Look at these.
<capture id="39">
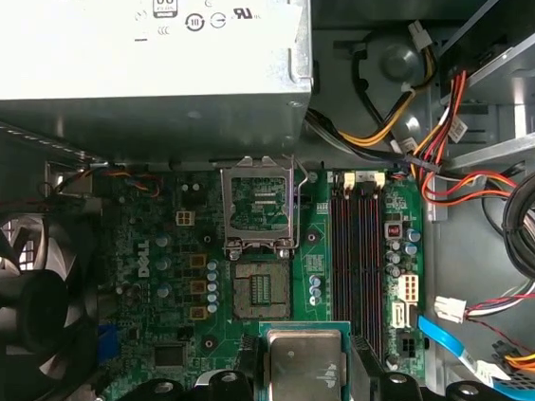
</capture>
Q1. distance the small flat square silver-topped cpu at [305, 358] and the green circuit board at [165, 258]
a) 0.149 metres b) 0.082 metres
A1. a

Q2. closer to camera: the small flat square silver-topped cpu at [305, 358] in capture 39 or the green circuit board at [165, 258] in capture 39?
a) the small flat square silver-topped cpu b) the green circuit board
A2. a

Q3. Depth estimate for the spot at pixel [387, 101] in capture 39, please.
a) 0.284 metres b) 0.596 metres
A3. a

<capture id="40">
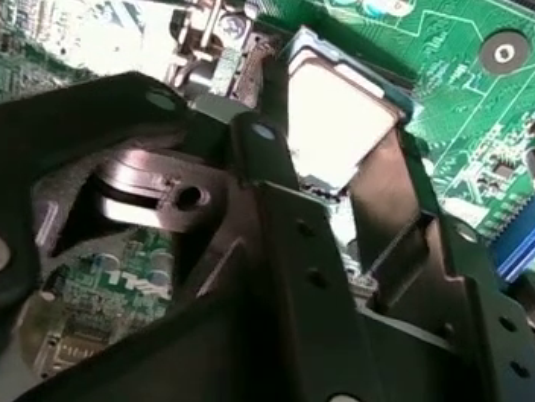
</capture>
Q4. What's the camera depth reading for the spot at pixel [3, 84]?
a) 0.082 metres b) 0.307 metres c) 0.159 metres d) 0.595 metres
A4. c

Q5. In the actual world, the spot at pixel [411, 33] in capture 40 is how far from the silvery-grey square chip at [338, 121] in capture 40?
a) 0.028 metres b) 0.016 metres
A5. a

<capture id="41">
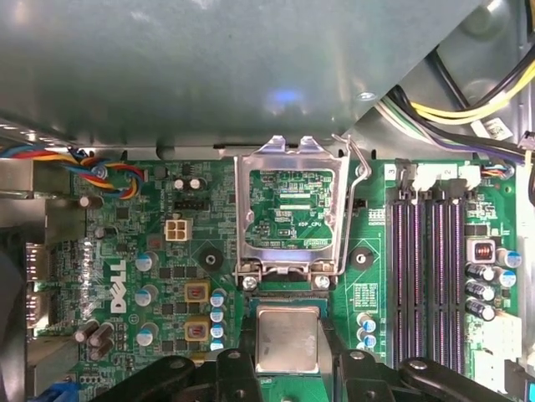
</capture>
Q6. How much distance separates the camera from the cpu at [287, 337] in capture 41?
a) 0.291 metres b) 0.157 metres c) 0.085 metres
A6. b

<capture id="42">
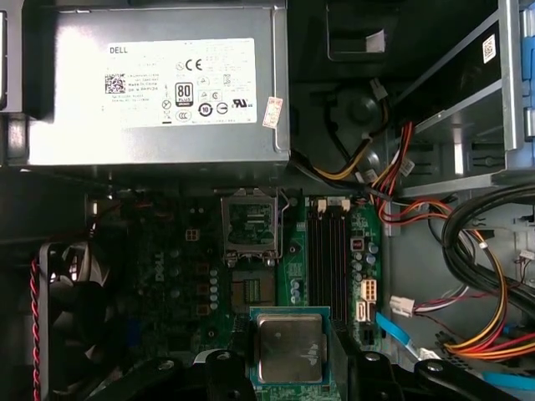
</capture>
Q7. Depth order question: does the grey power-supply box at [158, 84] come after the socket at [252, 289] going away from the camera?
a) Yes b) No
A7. b

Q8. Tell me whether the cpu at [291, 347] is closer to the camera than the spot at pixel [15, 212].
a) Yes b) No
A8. a

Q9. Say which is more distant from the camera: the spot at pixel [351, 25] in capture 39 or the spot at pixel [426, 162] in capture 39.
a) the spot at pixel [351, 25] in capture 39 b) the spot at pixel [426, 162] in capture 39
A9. a

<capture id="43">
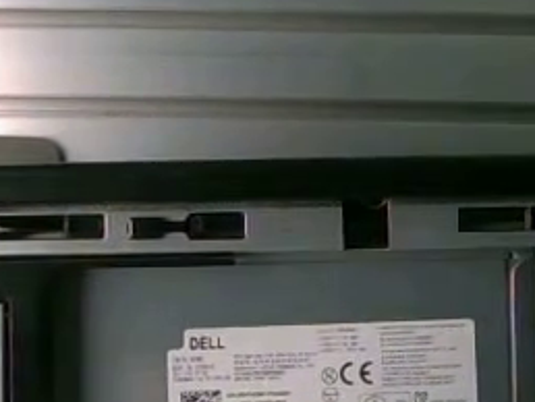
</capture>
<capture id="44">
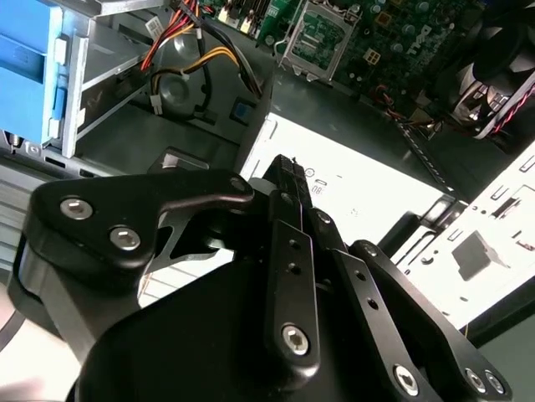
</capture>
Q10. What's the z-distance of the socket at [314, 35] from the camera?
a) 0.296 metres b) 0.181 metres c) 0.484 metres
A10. a

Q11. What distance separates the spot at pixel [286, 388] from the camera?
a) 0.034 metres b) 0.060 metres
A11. b

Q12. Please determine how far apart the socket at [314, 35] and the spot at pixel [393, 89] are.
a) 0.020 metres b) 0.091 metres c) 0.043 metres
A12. b

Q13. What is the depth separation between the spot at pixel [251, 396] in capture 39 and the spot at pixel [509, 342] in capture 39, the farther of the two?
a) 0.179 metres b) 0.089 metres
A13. a

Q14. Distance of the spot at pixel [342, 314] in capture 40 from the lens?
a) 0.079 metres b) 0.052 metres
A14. a

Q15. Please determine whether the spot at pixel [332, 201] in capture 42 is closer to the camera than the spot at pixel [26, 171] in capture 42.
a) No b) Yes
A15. a

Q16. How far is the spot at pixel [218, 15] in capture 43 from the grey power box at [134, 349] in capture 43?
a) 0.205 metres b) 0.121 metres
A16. a

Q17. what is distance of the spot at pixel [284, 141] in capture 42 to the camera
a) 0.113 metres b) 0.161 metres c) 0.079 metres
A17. b

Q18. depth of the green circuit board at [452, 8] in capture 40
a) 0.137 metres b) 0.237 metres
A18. a

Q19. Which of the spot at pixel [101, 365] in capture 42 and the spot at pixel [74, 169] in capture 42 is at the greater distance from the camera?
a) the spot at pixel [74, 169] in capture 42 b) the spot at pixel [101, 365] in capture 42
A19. b

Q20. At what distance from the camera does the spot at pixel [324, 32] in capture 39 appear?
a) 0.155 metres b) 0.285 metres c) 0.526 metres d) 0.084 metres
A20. b

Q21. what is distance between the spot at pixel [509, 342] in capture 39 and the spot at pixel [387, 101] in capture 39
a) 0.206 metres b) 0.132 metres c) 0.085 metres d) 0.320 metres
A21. a

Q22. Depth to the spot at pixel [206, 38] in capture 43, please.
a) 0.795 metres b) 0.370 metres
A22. b

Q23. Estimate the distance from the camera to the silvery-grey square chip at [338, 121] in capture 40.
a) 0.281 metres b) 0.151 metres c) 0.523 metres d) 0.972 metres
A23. b

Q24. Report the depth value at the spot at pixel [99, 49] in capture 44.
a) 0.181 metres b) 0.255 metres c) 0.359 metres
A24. b

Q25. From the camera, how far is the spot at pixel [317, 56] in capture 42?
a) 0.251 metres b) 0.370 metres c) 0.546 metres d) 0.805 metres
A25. a

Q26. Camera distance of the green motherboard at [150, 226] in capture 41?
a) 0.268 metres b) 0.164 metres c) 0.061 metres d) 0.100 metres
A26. b

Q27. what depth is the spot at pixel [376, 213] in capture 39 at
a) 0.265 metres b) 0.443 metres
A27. a

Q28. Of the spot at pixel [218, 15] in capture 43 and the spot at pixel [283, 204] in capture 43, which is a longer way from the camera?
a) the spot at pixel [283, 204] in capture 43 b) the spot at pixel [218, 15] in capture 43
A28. b

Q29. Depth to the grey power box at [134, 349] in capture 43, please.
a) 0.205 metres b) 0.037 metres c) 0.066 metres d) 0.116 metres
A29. a

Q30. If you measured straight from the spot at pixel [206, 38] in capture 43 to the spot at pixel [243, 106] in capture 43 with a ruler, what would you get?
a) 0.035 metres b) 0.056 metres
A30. a

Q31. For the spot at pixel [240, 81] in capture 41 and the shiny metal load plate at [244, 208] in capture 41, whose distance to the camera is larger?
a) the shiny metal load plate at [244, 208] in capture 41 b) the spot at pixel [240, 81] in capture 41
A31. a

